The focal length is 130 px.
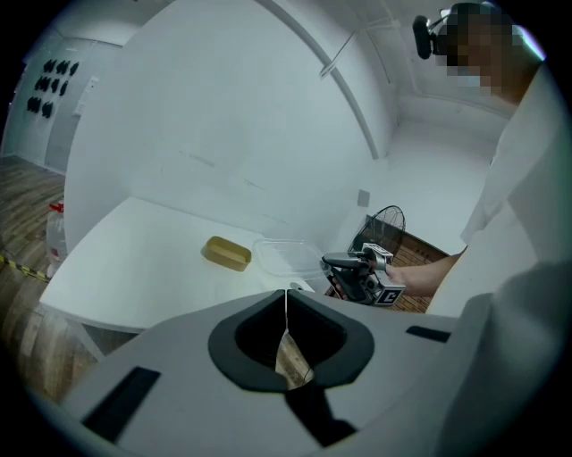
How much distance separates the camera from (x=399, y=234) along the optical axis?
1180 mm

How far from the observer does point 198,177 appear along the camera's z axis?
1.935 feet

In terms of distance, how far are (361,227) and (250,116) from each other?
5.082 ft

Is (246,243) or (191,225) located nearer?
(191,225)

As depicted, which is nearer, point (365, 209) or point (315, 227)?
point (315, 227)

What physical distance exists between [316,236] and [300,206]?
42.9cm

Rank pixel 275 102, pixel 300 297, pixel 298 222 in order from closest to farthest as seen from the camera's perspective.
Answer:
pixel 300 297, pixel 275 102, pixel 298 222

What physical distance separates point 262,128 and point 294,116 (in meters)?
0.237

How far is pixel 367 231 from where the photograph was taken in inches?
55.33

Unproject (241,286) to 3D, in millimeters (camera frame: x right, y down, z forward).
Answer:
(-136, 186, 386)

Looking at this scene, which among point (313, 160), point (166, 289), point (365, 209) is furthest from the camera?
point (365, 209)

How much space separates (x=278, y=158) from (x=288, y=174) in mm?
130

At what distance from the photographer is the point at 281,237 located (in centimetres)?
107.9

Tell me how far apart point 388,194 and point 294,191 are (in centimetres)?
122.9

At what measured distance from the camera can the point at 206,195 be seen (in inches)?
25.60

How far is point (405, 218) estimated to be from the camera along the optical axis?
1.191m

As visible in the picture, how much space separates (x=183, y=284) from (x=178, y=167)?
0.555 m

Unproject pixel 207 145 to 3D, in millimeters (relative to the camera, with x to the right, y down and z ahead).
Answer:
(-381, -402, 545)

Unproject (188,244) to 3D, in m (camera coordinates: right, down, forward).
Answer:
(-0.355, 0.062, 0.426)

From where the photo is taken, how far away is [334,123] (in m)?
0.864

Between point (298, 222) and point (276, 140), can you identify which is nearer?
point (276, 140)

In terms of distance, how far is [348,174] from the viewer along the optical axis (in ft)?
3.939

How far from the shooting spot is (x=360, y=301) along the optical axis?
240mm
